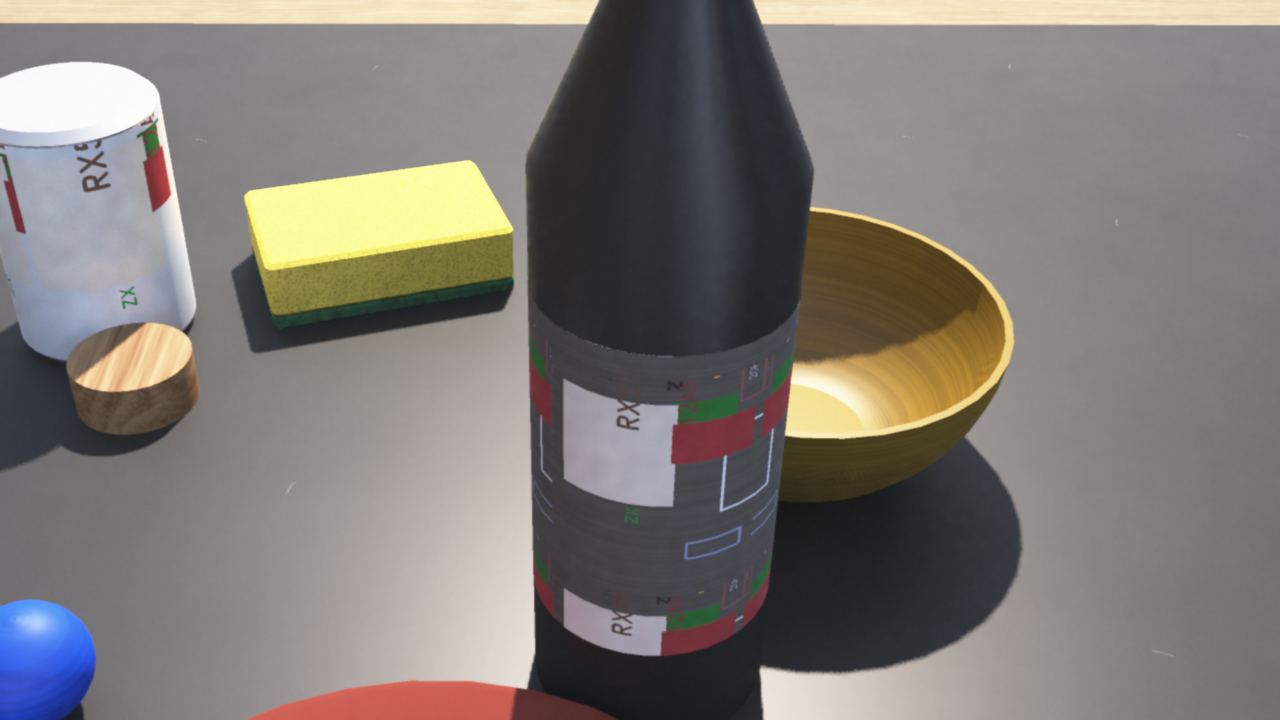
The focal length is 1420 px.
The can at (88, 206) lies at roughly 22 in from the camera.
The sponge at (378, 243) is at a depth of 25 in.
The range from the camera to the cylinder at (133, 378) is 22 in.
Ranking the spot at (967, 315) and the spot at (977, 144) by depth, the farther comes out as the spot at (977, 144).
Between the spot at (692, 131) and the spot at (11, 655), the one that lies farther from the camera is the spot at (11, 655).
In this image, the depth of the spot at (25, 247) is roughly 23 in.
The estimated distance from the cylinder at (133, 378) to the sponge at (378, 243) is 5 in.
